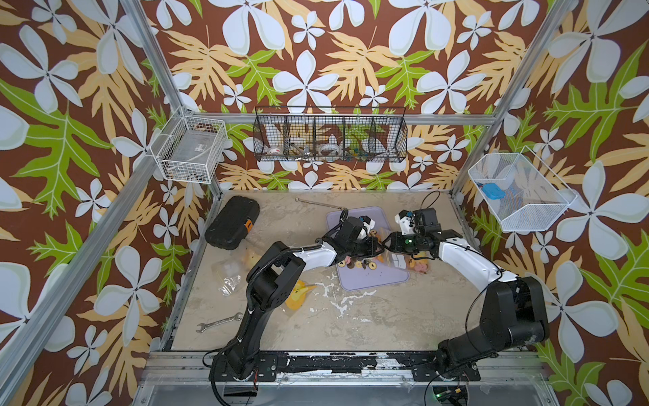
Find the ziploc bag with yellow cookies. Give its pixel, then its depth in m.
(224, 270), 0.935 m
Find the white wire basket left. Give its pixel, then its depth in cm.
(189, 149), 87.0 cm
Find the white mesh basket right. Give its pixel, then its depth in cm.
(535, 198), 78.6 cm
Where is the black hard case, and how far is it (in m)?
(235, 220), 1.038 m
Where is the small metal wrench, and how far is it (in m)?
(204, 325), 0.827 m
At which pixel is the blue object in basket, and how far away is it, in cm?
(492, 190), 86.5 cm
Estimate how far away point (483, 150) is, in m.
1.049
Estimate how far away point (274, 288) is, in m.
0.543
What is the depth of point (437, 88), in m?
0.883
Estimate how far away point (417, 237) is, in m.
0.759
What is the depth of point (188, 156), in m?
0.845
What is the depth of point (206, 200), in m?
1.187
